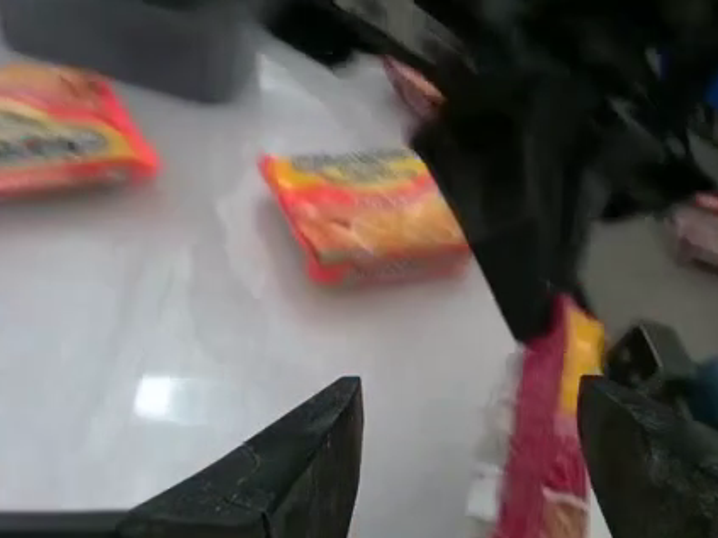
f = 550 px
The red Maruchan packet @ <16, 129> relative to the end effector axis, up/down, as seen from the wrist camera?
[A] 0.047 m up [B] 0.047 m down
[A] 0.047 m up

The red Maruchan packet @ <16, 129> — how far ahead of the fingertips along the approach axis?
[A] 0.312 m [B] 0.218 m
[B] 0.218 m

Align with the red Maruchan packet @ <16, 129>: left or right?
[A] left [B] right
[A] left

